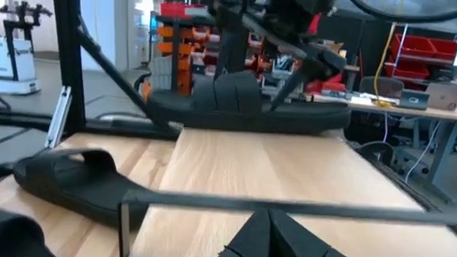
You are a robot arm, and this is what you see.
In the gripper's forward direction, the gap from the tips to the strap near (98, 158) measures 36.0 cm.
The horizontal offset in the image from the tool tip to the slide near (227, 107) is 2.4 cm to the left.
Measured left/right from the fingertips, the strap near (98, 158) sits 23.6 cm to the left.
Relative to the camera, the slide near (227, 107) sits at a depth of 35.1 cm.
